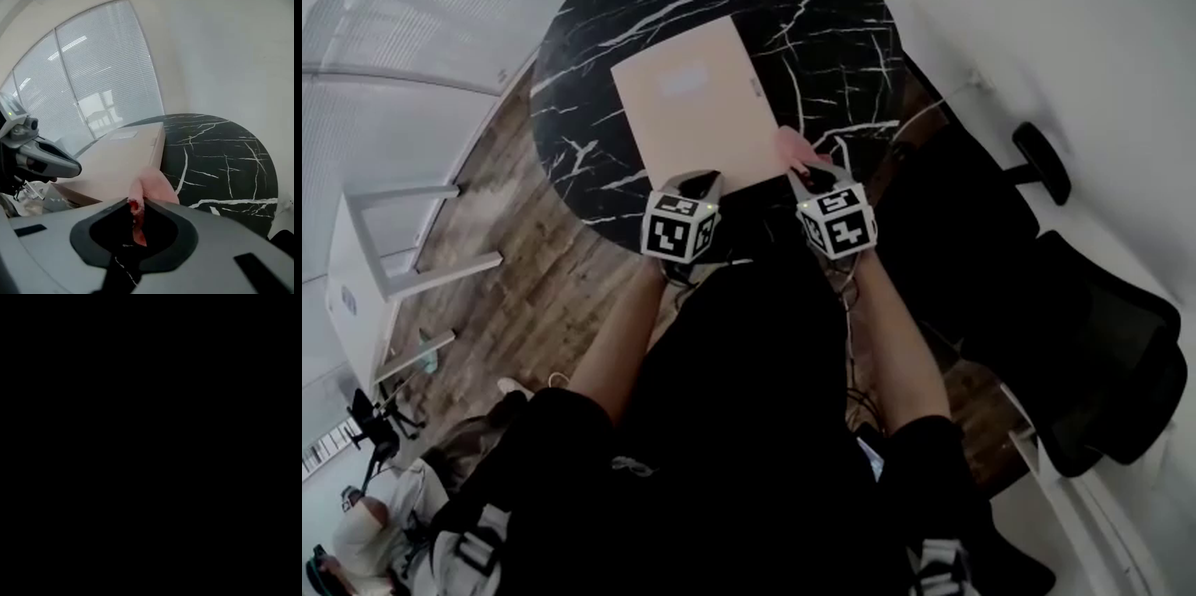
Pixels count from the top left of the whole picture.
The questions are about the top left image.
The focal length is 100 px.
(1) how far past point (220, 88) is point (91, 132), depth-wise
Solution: Around 73.2 cm.
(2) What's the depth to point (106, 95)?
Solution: Around 114.6 cm.
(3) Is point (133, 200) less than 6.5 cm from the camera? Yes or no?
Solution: No.
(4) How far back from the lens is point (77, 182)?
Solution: Around 16.1 cm.
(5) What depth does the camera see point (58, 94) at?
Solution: Around 100.8 cm.
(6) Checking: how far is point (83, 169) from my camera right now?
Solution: Around 19.9 cm.
